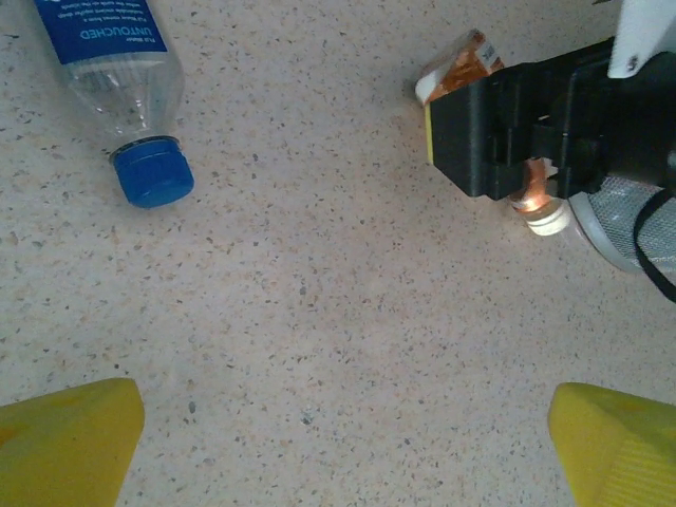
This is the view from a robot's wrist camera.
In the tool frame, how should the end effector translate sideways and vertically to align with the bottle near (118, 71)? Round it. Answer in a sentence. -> You'd move 0.09 m left and 0.06 m up.
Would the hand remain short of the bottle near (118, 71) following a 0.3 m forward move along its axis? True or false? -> false
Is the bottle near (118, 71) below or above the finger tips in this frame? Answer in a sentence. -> In the frame, the bottle near (118, 71) is above the finger tips.
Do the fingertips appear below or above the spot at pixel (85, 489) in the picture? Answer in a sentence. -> In the picture, the fingertips are above the spot at pixel (85, 489).
